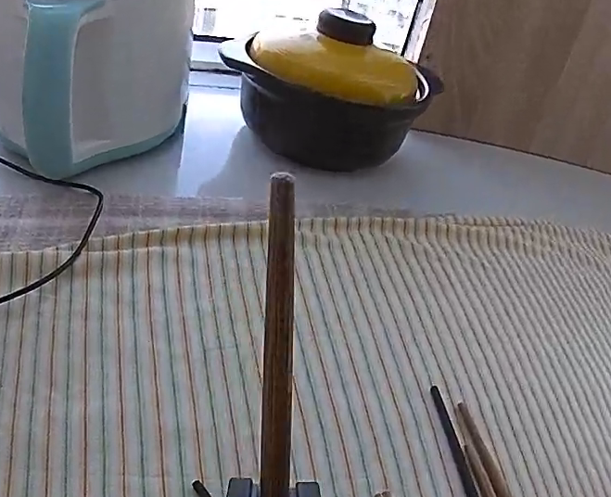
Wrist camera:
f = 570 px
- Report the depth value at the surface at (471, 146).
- Looks like 0.599 meters.
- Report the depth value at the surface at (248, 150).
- Looks like 0.480 meters.
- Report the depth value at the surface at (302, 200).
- Looks like 0.441 meters.
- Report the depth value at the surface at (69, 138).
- Looks like 0.346 meters.
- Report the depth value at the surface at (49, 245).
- Looks like 0.338 meters.
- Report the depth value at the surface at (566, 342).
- Looks like 0.387 meters.
